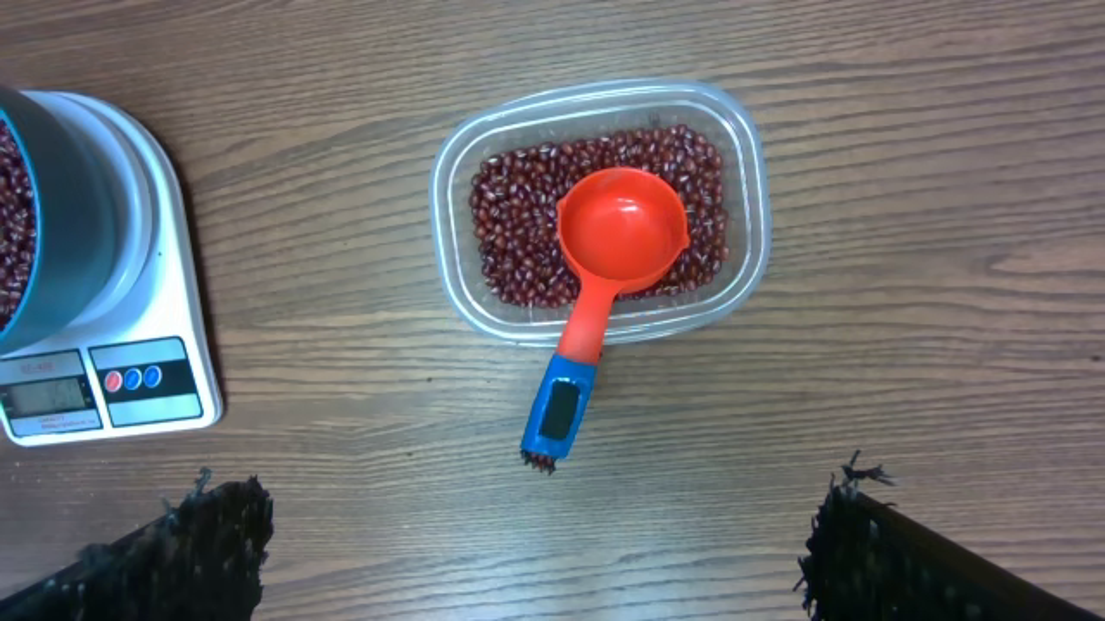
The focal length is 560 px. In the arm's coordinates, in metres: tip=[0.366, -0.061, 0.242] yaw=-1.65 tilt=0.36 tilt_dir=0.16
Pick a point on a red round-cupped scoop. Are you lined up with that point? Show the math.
Red round-cupped scoop: pixel (617, 233)
Going straight down, the gripper lands at: (582, 355)
Offset right in the picture: about 0.017 m
Offset up in the picture: about 0.057 m
Picture right, in the arm's axes = (cos(yaw), sin(yaw)) = (cos(-1.65), sin(-1.65)) = (-0.079, -0.997)
Picture up, in the arm's axes = (-sin(yaw), cos(yaw)) = (0.997, -0.079)
Move = offset right * picture right + offset up * picture up = 0.017 * (-0.079, -0.997) + 0.057 * (0.997, -0.079) = (0.055, -0.021) m
Target = tip + move = (0.366, -0.061) + (0.055, -0.021) = (0.421, -0.082) m
Length of the move = sqrt(0.055^2 + (-0.021)^2) = 0.059 m
Lined up (within 0.02 m)? 0.059 >= 0.02, so no
